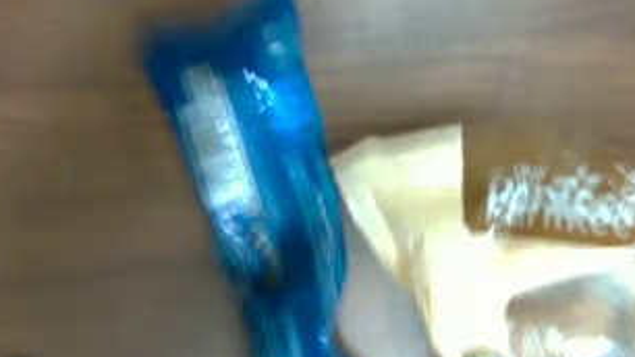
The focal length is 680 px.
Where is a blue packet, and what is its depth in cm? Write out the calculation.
Position in the image: (260, 233)
Edge pixels: (213, 240), (340, 208)
Apparent size = sqrt((340 - 213)**2 + (240 - 208)**2) = 131 px
Actual size ~ 5.1 cm
Distance = focal length * actual size / apparent size = 680 * 5.1 / 131 = 26.5 cm
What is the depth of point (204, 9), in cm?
26.5
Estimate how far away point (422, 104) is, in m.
0.28
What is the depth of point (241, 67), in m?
0.25
